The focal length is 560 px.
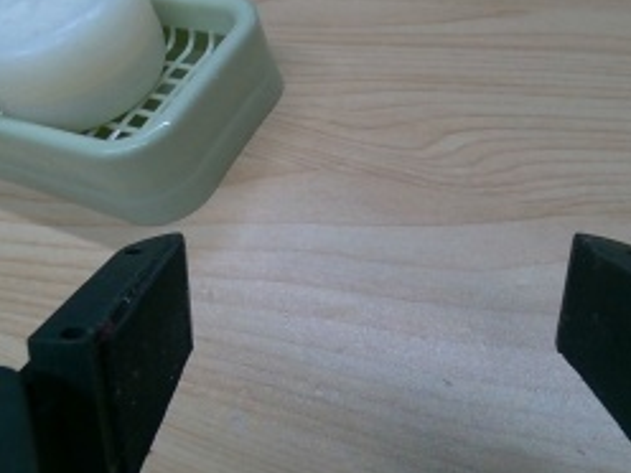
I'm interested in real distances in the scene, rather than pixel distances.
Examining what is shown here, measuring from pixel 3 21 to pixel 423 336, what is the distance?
16.4cm

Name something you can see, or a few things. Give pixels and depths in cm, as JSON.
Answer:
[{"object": "bar", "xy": [59, 41], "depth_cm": 17.5}, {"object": "dish", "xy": [125, 156], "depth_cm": 16.7}]

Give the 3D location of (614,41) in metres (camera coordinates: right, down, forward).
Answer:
(0.108, -0.070, 0.197)

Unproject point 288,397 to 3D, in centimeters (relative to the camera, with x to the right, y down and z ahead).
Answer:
(-0.7, 4.3, 14.5)

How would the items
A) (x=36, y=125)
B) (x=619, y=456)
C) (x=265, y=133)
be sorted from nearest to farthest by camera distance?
(x=619, y=456) → (x=36, y=125) → (x=265, y=133)

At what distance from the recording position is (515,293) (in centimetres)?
14.9

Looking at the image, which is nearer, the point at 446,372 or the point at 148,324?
the point at 148,324

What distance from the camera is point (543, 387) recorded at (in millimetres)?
133

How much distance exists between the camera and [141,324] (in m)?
0.08

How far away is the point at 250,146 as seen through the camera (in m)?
0.20

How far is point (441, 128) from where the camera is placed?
18.9cm

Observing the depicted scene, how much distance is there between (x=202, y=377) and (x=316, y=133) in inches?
3.72

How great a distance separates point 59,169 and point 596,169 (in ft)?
0.56

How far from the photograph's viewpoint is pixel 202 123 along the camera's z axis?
0.590 ft

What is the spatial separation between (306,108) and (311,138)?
0.054ft

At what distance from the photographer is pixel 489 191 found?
0.17 metres

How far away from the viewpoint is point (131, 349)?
74 millimetres

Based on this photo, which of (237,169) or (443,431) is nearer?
(443,431)
